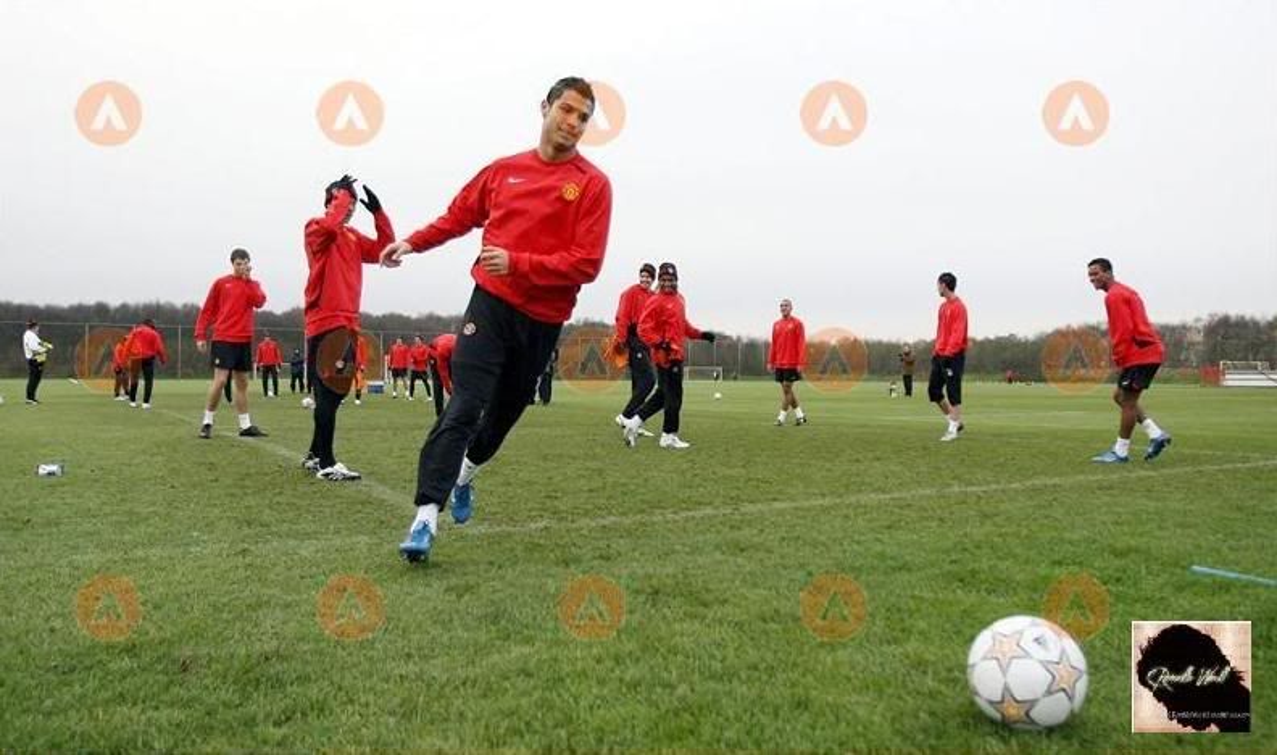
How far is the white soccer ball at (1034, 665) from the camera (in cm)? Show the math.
Endpoints: (965, 672), (1088, 672)
Real span ≈ 31.0 cm
Span in pixels = 1088 − 965 = 123 px
Focal length ≈ 900 px
Distance from the camera = focal length × real span / span in pixels = 900 × 31.0 / 123 = 226.8 cm
